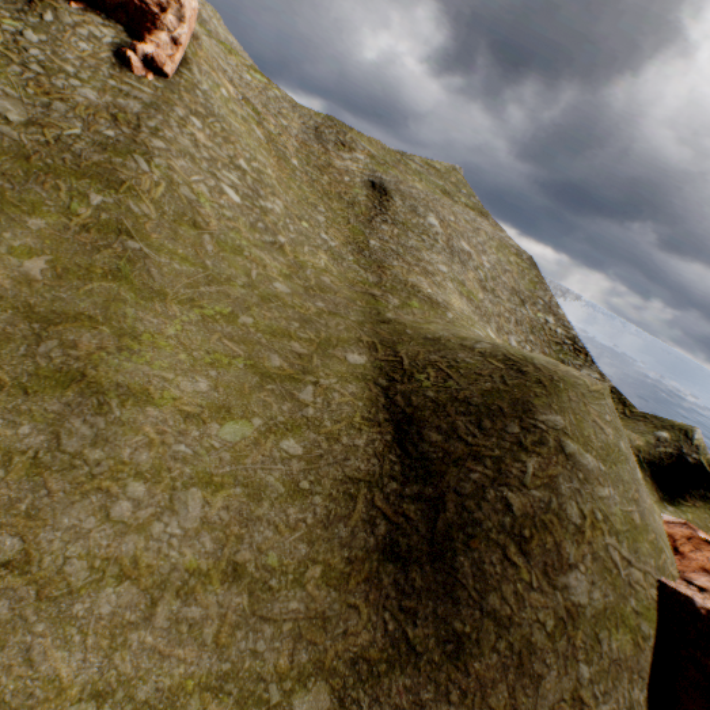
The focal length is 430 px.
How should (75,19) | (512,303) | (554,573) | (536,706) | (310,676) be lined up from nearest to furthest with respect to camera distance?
1. (310,676)
2. (536,706)
3. (554,573)
4. (75,19)
5. (512,303)

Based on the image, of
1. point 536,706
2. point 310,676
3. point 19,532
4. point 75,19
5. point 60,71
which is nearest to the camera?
point 19,532

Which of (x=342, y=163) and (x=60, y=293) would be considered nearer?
(x=60, y=293)

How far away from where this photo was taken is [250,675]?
12928 mm

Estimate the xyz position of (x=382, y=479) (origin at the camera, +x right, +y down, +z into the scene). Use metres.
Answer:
(1.16, 5.30, 18.09)

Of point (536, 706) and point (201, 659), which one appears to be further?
point (536, 706)

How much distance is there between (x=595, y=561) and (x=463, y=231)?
40.1 metres

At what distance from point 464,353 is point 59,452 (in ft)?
63.2

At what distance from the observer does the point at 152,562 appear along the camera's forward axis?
1360 cm

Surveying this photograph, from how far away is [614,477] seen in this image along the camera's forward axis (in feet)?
65.9

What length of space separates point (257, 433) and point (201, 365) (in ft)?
13.1

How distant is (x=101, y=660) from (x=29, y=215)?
1866 centimetres

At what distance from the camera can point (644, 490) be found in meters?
22.5

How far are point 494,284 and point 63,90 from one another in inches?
1576

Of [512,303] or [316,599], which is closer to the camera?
[316,599]

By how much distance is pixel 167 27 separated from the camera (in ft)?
110

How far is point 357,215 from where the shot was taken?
41.7 m

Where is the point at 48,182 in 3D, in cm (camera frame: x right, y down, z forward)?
(-1493, -835, 2167)

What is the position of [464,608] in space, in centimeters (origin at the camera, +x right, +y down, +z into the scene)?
(397, 915, 1517)

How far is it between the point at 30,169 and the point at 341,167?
32.6m

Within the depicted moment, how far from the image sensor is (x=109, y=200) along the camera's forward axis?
74.1 feet

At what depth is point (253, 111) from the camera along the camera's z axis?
4297cm

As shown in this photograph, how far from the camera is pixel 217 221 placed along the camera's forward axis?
27.1 metres
